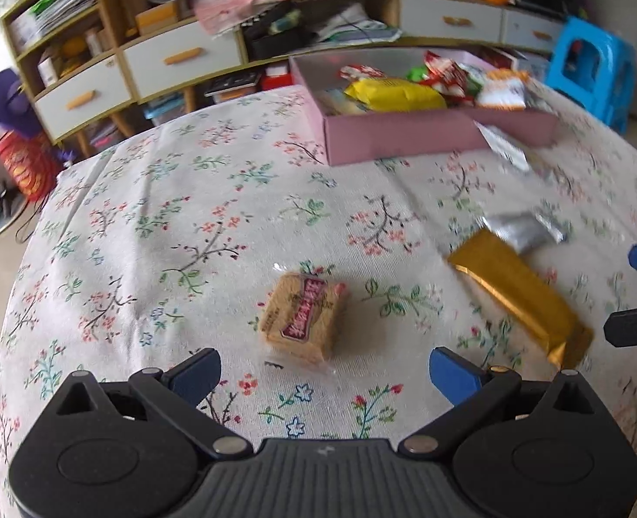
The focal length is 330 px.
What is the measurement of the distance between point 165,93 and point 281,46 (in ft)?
1.340

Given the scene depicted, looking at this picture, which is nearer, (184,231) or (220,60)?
(184,231)

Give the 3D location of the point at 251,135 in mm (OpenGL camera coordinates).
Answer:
(-68, 124, -305)

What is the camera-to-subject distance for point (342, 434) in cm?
13.2

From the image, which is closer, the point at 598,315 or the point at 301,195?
the point at 598,315

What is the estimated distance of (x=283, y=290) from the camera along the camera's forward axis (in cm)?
16.1

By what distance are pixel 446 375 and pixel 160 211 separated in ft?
0.786

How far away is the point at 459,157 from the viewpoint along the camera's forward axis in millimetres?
258

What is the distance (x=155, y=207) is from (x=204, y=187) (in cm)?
4.6

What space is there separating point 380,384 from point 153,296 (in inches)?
5.83

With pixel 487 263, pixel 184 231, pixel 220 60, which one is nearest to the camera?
pixel 487 263

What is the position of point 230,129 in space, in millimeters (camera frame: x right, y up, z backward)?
(-94, 139, -321)

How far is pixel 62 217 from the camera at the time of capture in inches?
10.74

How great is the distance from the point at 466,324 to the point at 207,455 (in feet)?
0.473

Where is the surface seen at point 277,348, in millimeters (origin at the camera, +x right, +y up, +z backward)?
(-22, -46, -163)

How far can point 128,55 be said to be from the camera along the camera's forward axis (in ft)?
2.430

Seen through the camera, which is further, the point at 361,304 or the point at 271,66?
the point at 271,66

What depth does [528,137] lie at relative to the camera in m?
0.255

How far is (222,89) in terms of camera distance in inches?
36.95

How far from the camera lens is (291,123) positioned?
30.7 cm

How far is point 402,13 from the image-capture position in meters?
0.845

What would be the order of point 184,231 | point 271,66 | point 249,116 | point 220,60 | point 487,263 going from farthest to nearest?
point 271,66 > point 220,60 > point 249,116 > point 184,231 > point 487,263

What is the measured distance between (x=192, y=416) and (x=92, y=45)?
51.32 inches
